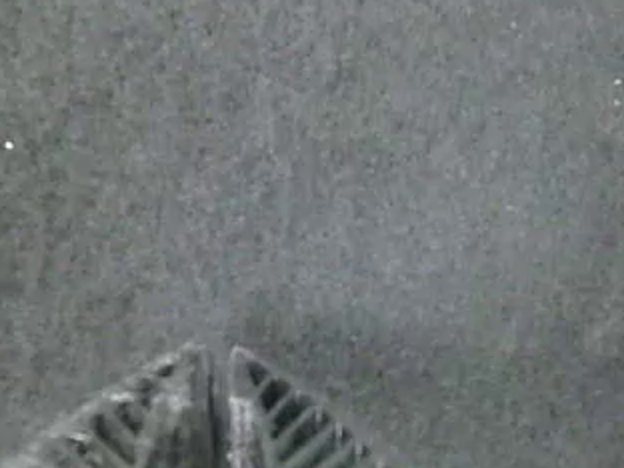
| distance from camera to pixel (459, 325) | 14.7 cm |
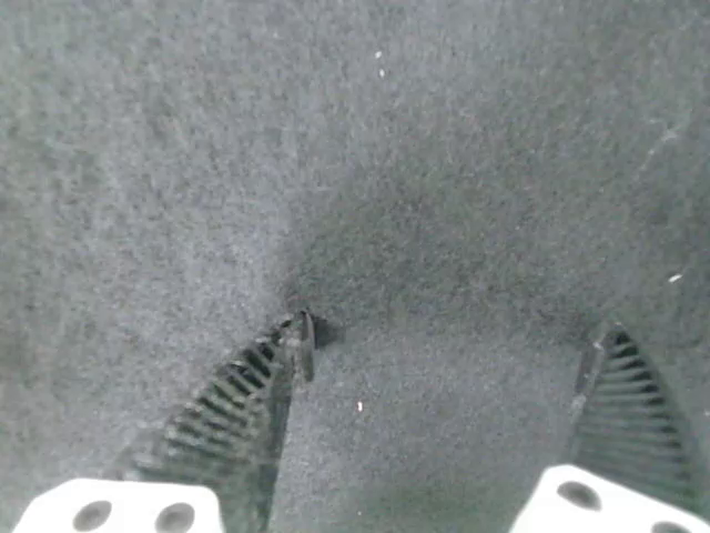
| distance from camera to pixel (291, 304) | 11.7 cm |
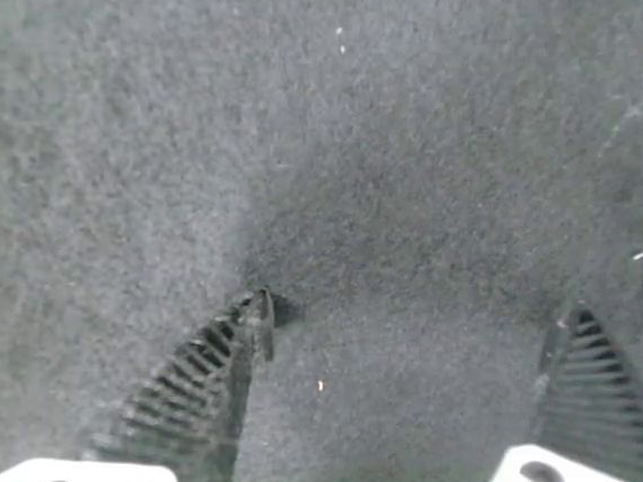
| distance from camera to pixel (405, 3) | 9.6 cm |
